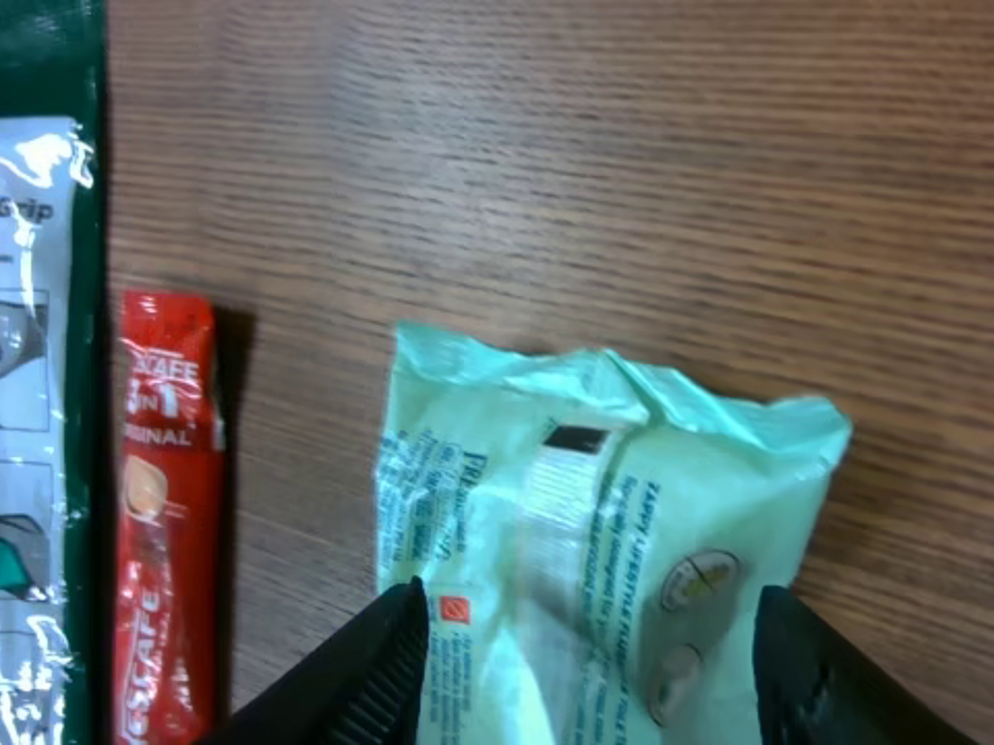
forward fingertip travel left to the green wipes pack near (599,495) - 0.9 cm
